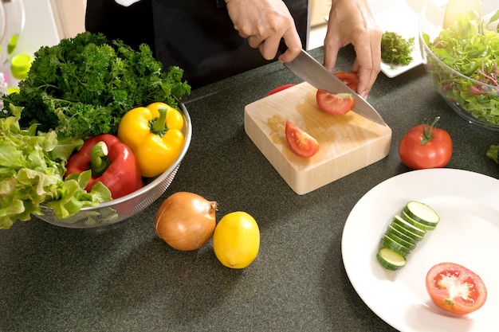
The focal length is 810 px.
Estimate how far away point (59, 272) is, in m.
1.022
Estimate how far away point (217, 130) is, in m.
1.209
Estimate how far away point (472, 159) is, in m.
1.159
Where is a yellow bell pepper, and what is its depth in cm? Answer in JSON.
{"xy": [153, 136], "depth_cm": 103.5}
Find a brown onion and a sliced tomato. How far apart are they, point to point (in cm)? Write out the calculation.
Brown onion: at (186, 220), depth ≈ 100.6 cm
Sliced tomato: at (455, 288), depth ≈ 96.7 cm
Gap in the image plane ≈ 33.6 cm
Depth gap = 100.6 − 96.7 = 3.9 cm
Distance = √(gap in the image plane² + depth gap²) = √(33.6² + 3.9²) = 33.8 cm
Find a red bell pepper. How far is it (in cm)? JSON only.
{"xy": [108, 165], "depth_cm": 101.2}
